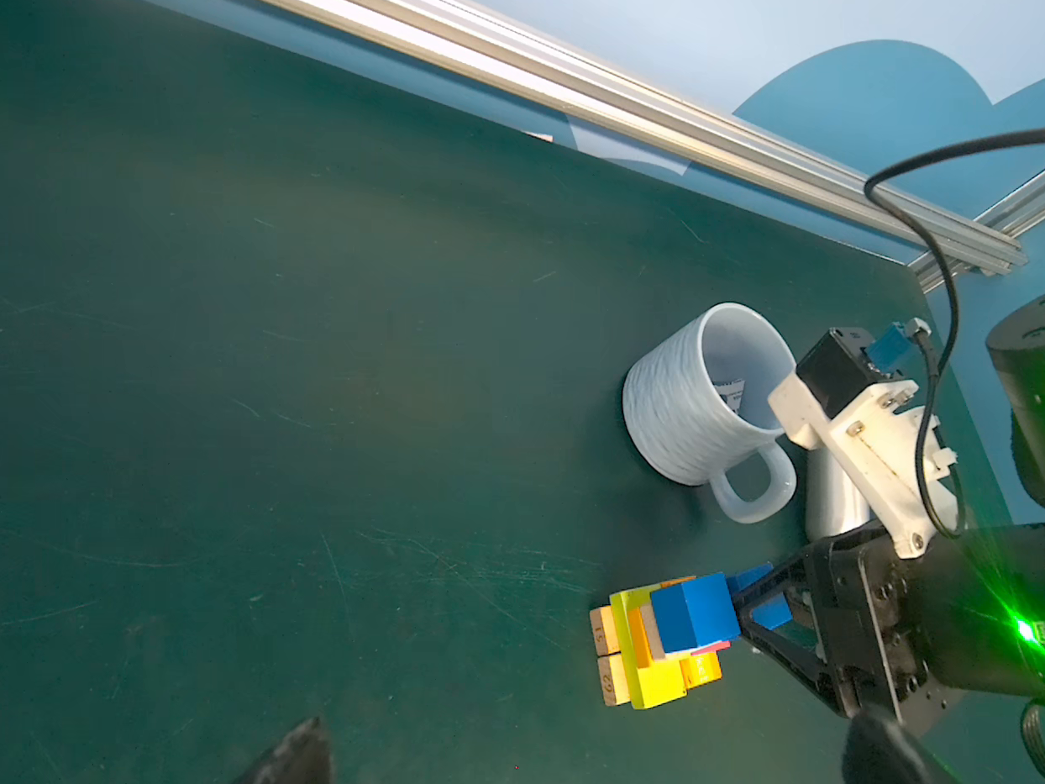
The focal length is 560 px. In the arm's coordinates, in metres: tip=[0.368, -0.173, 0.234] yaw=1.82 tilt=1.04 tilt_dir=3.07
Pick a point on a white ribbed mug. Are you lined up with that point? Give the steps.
White ribbed mug: at (692, 435)
Spot straight below the gripper: (361, 744)
Error right in the image ≈ 0.170 m
Error up in the image ≈ 0.162 m
Image right, in the arm's axes = (cos(yaw), sin(yaw)) = (cos(1.82), sin(1.82)) = (-0.247, 0.969)
Image up, in the arm's axes = (-sin(yaw), cos(yaw)) = (-0.969, -0.247)
Move = error right × image right + error up × image up = 0.170 × (-0.247, 0.969) + 0.162 × (-0.969, -0.247) = (-0.199, 0.125) m
Goal = tip + move = (0.368, -0.173) + (-0.199, 0.125) = (0.169, -0.048) m
Length of the move = √((-0.199)² + 0.125²) = 0.235 m
Lined up (within 0.02 m)? 0.235 ≥ 0.02, so no
